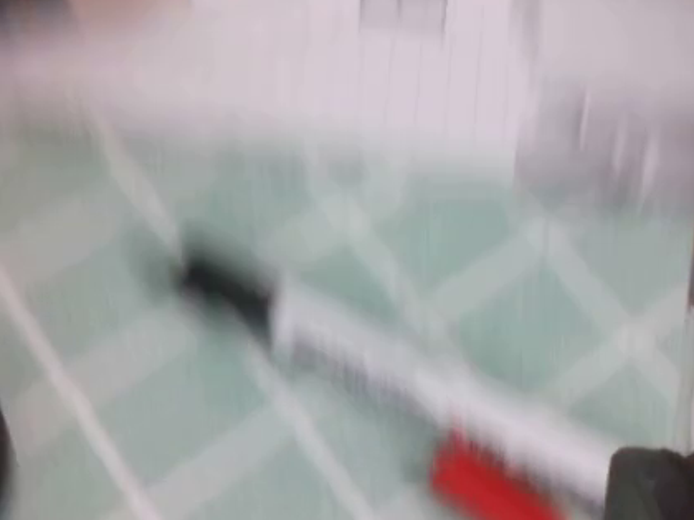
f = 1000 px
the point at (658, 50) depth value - 12.3 inches
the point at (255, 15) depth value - 12.1 inches
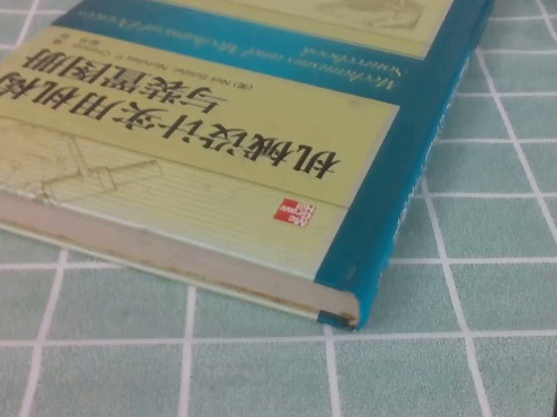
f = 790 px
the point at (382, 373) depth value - 10.9 inches
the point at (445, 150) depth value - 15.1 inches
